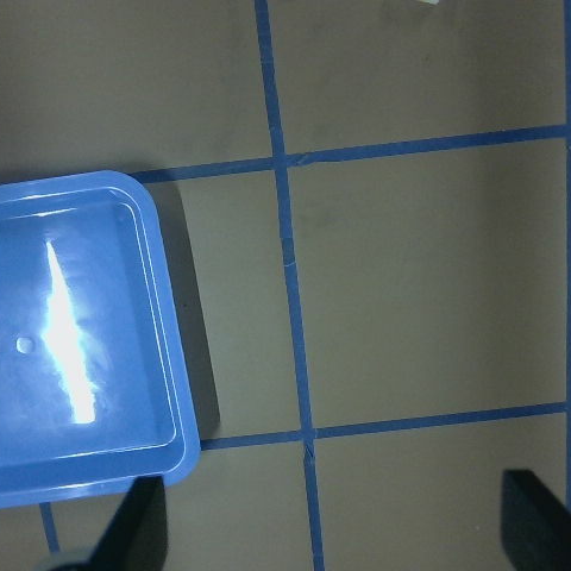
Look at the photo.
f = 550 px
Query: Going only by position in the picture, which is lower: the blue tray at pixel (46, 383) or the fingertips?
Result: the fingertips
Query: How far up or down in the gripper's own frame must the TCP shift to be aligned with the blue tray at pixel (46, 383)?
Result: 6.3 centimetres down
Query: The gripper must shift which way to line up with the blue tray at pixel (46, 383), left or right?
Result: left
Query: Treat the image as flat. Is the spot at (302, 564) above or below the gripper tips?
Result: below
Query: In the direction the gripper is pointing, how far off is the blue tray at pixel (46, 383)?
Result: 31.5 centimetres
